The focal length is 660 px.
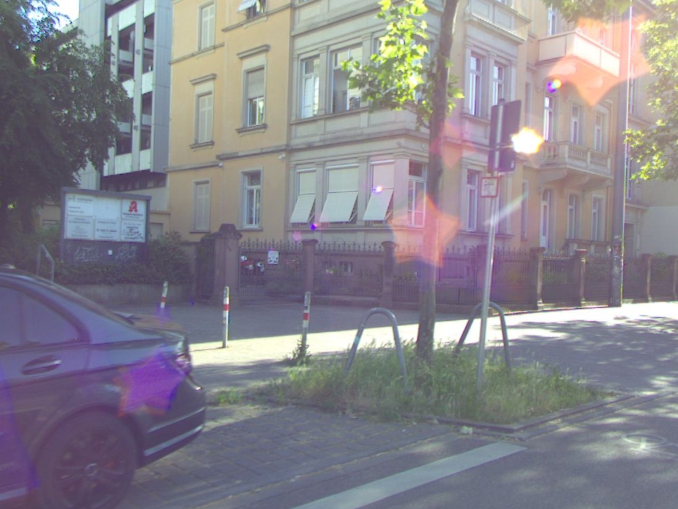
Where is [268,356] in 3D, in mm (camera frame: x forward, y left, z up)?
(9397, 1018, -1397)

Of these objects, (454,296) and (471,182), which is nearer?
(454,296)

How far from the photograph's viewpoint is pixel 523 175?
26553 millimetres

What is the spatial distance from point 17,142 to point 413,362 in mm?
15920

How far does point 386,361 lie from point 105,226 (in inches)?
427

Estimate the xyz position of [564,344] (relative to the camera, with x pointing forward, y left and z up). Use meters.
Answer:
(12.58, -3.96, -1.55)

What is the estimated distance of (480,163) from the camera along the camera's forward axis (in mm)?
24193

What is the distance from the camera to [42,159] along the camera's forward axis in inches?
770

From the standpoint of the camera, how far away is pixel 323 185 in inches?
933

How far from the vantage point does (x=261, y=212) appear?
25.5 metres

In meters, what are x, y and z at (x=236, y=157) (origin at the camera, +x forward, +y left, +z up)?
(26.52, 4.18, 3.81)

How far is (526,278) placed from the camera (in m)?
22.4

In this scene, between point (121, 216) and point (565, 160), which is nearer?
point (121, 216)

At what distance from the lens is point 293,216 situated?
24.3m

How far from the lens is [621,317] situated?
1794cm

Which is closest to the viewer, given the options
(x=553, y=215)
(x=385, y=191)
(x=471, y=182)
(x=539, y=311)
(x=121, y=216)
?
(x=121, y=216)

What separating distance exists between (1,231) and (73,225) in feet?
29.2

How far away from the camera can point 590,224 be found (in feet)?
108

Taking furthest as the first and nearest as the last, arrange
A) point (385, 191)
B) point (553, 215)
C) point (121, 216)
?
point (553, 215), point (385, 191), point (121, 216)

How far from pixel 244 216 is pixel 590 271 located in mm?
12791

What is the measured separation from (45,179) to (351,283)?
10.5m

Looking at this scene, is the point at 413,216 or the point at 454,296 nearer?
the point at 454,296

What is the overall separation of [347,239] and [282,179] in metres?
3.71
